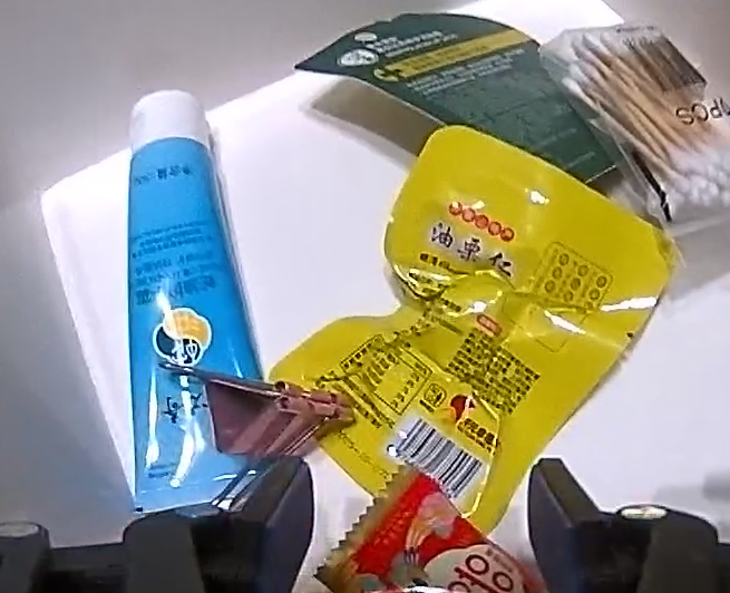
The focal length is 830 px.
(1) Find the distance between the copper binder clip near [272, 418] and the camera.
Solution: The depth is 209 millimeters.
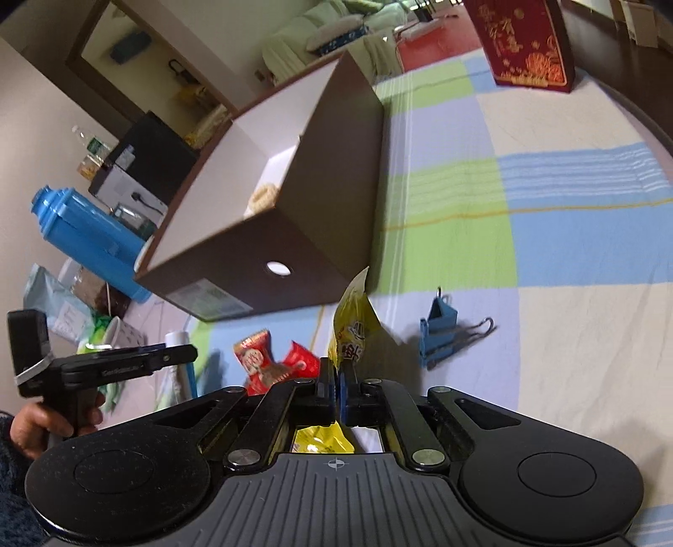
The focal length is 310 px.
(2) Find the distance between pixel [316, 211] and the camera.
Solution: The depth is 223 millimeters.
